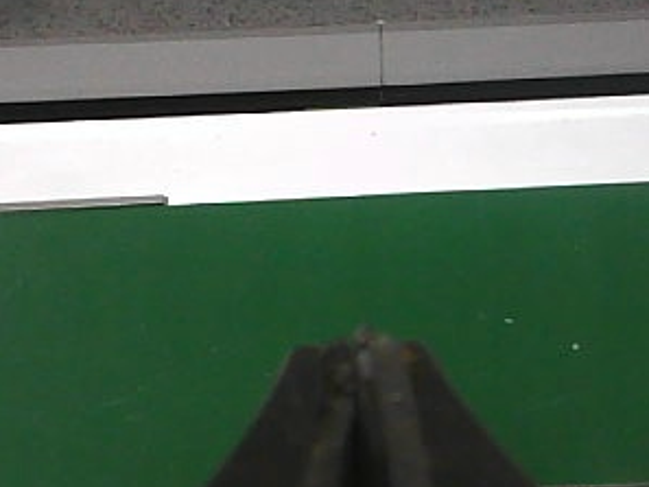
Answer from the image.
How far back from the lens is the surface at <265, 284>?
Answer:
around 0.414 m
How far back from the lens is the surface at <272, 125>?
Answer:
around 0.611 m
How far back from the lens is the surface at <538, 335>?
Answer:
around 0.385 m
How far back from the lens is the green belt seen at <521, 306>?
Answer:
around 0.396 m
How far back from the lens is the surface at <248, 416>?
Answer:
around 0.367 m
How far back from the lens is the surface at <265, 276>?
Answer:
around 0.419 m
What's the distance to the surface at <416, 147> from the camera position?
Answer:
around 0.588 m
